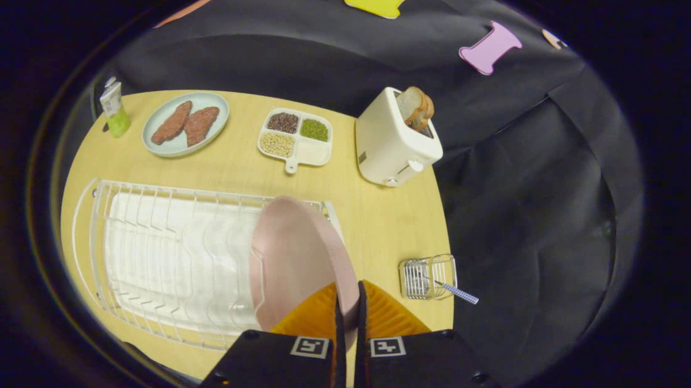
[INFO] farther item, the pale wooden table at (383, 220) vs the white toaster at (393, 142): The pale wooden table
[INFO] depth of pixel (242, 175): 35.3 centimeters
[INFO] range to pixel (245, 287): 25.9 centimeters
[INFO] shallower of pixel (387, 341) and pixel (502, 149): Pixel (387, 341)
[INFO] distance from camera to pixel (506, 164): 65.1 centimeters
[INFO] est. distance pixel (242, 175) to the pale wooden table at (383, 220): 33.2 centimeters
